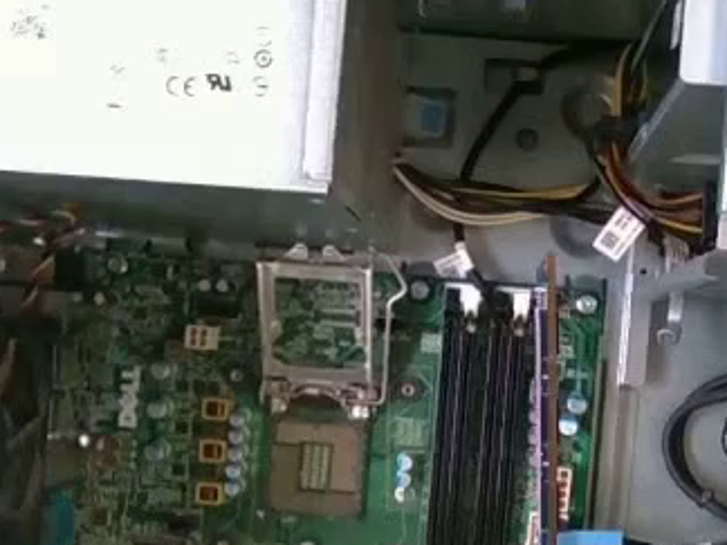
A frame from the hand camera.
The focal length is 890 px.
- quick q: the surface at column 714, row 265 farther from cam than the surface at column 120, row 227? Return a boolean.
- false
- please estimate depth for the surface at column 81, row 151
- about 26 centimeters
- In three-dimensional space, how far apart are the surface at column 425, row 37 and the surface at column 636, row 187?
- about 12 centimeters
